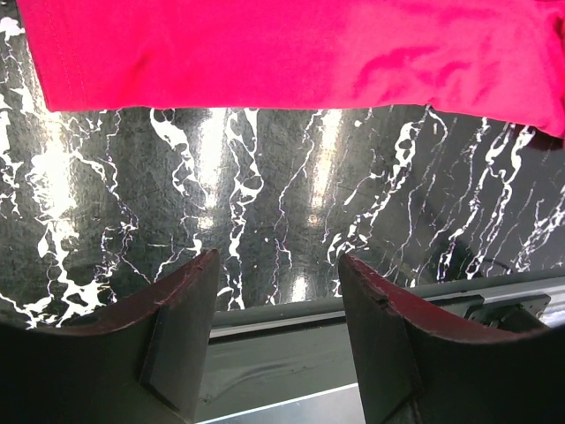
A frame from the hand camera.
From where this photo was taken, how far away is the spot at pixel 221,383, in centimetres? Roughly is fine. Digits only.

39

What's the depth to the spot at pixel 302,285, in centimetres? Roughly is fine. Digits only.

37

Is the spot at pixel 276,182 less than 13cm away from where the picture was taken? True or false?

false

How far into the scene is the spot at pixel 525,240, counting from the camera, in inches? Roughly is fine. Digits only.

19

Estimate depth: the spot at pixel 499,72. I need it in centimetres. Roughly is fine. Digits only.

31

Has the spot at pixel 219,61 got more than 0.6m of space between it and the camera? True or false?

false

